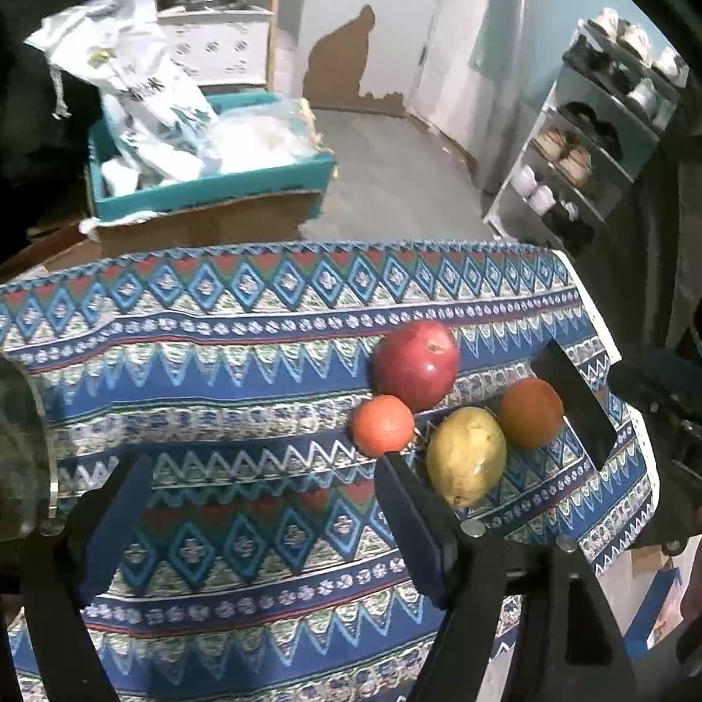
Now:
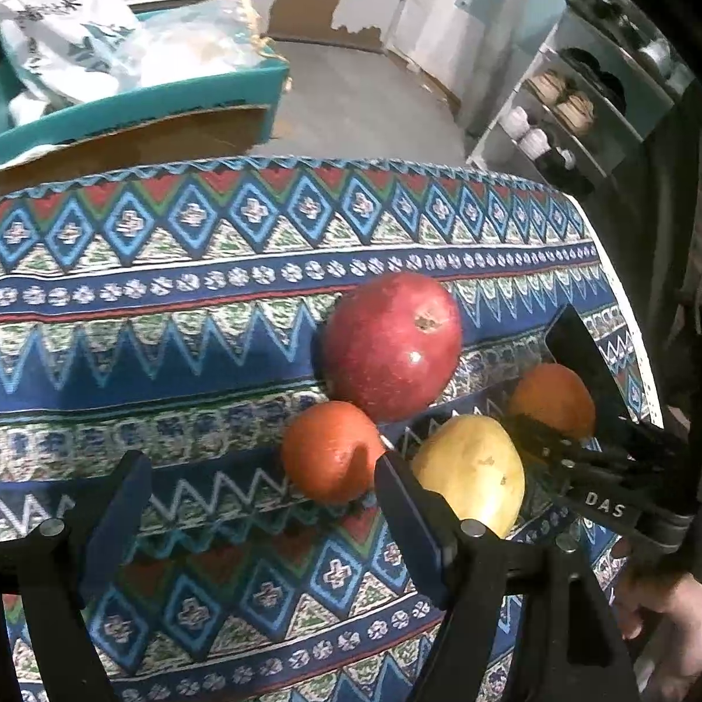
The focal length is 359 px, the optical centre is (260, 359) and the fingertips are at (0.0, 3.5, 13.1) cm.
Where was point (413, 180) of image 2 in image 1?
[430, 256]
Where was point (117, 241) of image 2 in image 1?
[240, 295]
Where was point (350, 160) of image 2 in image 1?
[387, 243]
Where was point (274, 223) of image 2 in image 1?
[340, 289]
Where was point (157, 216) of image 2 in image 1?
[265, 281]
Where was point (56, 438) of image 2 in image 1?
[210, 415]
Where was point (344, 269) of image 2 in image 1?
[385, 320]
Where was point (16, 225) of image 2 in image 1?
[166, 276]
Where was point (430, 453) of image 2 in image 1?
[440, 436]
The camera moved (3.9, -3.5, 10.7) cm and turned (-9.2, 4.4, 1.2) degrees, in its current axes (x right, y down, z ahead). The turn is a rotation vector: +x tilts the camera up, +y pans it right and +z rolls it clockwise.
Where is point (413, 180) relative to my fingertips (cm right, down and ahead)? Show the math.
Match in image 1: (430, 256)
Lens distortion: too large to triangulate
Depth ≈ 22.5 cm
Right of the camera ≈ 11.3 cm
Down from the camera ≈ -13.3 cm
From the fingertips = (right, down, depth) - fingertips = (11.3, -13.3, 22.5) - (0.0, 3.5, 13.1) = (11.3, -16.8, 9.4) cm
Between the fingers? no
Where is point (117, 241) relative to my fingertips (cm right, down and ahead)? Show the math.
Match in image 1: (240, 295)
Lens distortion: too large to triangulate
Depth ≈ 18.3 cm
Right of the camera ≈ -8.1 cm
Down from the camera ≈ -6.7 cm
From the fingertips = (right, down, depth) - fingertips = (-8.1, -6.7, 18.3) - (0.0, 3.5, 13.1) = (-8.1, -10.2, 5.2) cm
Between the fingers? no
